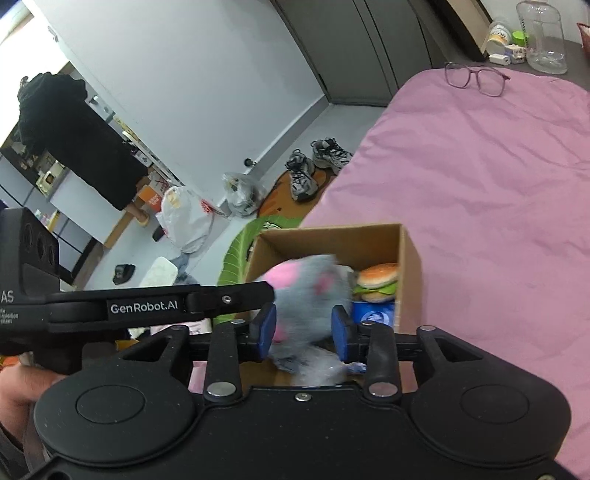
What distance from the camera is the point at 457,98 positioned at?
375 millimetres

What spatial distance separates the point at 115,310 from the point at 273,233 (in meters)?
0.197

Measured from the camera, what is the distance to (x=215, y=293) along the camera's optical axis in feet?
0.432

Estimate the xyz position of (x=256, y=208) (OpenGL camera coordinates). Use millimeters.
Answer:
(-210, 156, -1222)

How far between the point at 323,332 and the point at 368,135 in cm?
35.6

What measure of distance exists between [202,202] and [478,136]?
1251mm

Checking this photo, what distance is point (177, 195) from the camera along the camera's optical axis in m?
1.183

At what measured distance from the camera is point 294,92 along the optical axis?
4.396ft

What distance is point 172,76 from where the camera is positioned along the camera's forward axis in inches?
36.12

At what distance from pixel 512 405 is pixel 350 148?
125.6cm

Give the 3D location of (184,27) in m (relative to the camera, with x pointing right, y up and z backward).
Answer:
(-0.513, 0.926, -0.830)

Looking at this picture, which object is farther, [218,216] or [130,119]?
[218,216]

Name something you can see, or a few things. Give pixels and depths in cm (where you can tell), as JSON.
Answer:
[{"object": "open cardboard box", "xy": [332, 231], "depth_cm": 25.1}, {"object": "toy burger", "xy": [378, 283], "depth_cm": 24.1}, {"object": "blue packet", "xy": [372, 316]}]

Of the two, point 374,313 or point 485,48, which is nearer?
point 374,313

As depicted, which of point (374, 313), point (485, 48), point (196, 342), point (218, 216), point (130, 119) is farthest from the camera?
point (218, 216)

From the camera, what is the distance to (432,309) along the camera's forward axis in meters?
0.252

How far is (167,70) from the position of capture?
890 mm

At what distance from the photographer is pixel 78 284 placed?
2000mm
